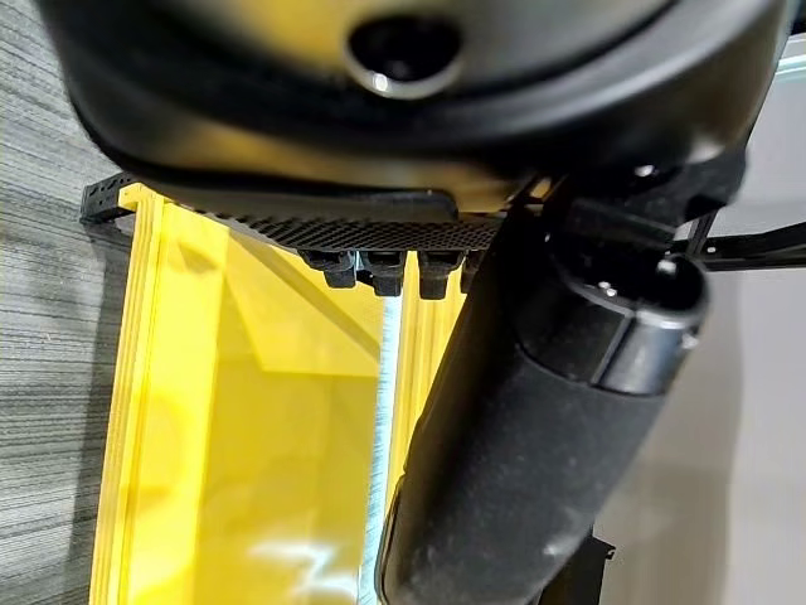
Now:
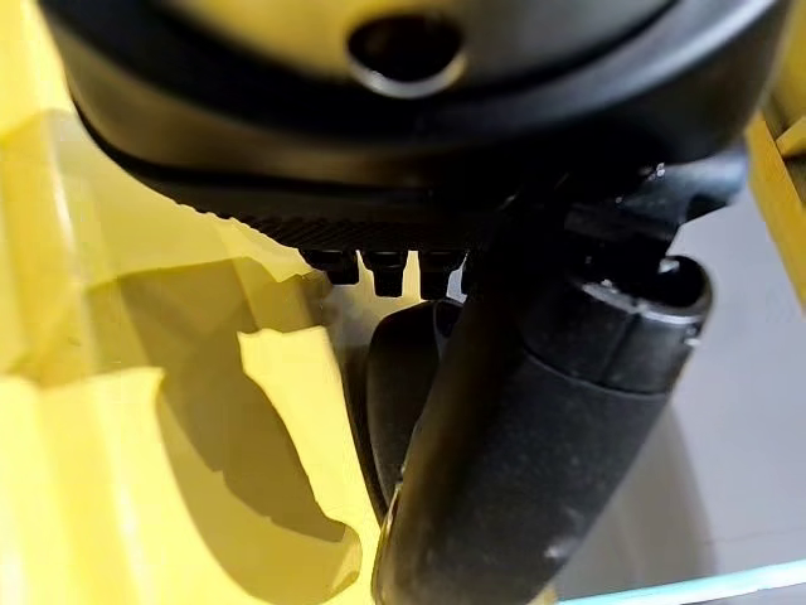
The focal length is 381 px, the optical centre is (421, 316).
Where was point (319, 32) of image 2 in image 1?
on the gripper
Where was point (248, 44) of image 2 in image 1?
on the gripper
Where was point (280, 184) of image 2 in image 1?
on the gripper
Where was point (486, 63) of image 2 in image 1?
on the gripper
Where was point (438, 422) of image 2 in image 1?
on the gripper
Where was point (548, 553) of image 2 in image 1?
on the gripper
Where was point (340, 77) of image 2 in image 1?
on the gripper
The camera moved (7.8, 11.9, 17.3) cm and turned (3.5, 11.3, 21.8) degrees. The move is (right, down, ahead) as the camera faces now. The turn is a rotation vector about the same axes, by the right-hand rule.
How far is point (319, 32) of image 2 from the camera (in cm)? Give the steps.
In image 1: it moves with the camera, so can't triangulate
Depth ≈ 4.3 cm
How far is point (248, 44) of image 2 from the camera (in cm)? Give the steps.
In image 1: it moves with the camera, so can't triangulate
Depth ≈ 4.4 cm
